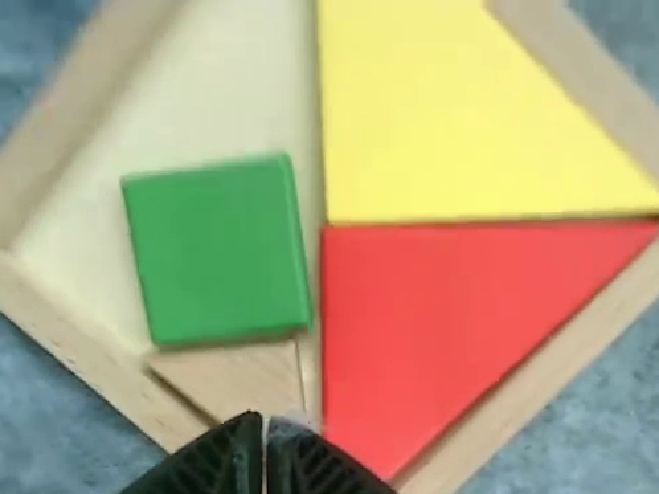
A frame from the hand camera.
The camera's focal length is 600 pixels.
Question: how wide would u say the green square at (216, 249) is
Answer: 35 millimeters.

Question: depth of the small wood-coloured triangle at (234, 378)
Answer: 137 millimeters.

